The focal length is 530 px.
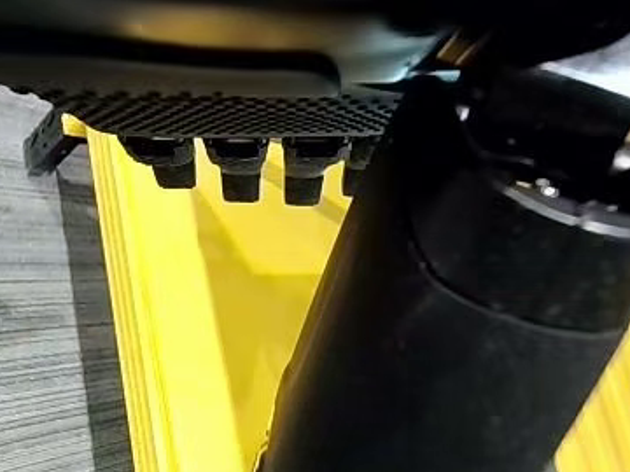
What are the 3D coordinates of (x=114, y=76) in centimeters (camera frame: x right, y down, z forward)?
(-2.6, -2.0, 6.5)

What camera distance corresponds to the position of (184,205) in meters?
0.554

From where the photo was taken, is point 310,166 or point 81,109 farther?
point 310,166

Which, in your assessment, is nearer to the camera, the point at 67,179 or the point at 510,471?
the point at 510,471

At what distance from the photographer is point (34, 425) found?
0.560 meters

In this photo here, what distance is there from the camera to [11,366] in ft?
1.838

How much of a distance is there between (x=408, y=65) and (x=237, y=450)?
50.4 centimetres

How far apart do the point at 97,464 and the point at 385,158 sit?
2.119ft

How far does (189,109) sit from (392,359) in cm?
4.8

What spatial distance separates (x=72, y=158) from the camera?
2.237 feet

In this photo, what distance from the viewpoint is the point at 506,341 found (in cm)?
6.7

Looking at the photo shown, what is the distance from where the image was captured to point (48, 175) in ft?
2.134

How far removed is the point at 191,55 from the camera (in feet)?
0.196

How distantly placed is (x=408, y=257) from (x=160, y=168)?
11.4cm

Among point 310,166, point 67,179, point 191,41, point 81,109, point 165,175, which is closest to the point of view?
point 191,41

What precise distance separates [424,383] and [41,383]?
2.032 ft

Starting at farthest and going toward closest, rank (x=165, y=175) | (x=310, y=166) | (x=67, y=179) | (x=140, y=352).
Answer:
(x=67, y=179), (x=140, y=352), (x=165, y=175), (x=310, y=166)

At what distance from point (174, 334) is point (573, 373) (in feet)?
1.524

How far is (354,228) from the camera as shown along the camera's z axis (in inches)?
2.95

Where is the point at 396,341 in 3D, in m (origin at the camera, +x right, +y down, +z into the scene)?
(0.010, 0.014, 0.070)

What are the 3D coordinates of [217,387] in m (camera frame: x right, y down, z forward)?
(-0.097, 0.148, 0.513)

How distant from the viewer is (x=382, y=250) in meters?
0.069

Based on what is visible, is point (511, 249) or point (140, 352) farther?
point (140, 352)
